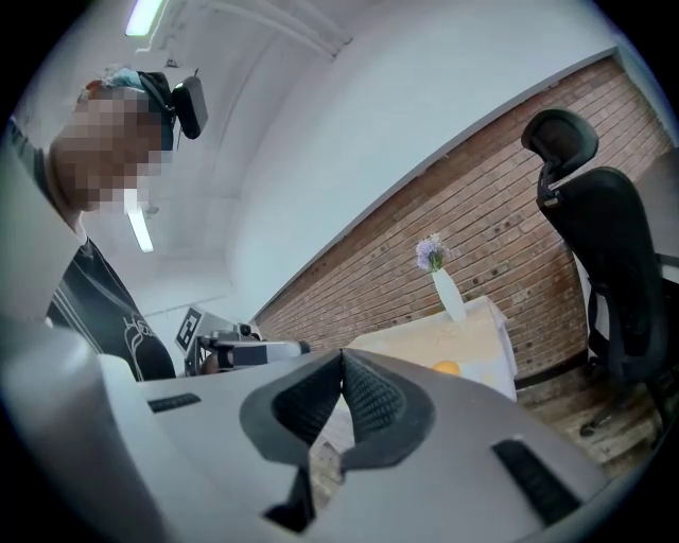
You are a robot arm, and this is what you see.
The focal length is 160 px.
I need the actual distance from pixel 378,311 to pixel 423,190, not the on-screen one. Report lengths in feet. 2.8
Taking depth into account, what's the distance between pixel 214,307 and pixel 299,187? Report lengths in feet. 10.0
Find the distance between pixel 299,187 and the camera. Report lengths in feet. 4.0
